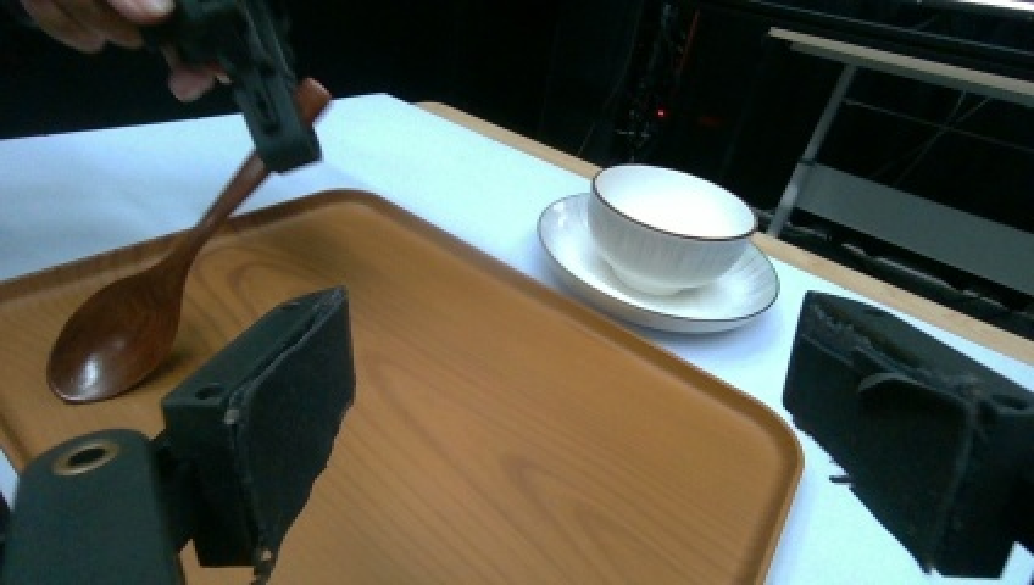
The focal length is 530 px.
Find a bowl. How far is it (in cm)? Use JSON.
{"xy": [645, 230], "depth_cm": 32.5}
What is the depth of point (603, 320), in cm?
33.5
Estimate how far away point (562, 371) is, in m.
0.306
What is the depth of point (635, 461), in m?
0.260
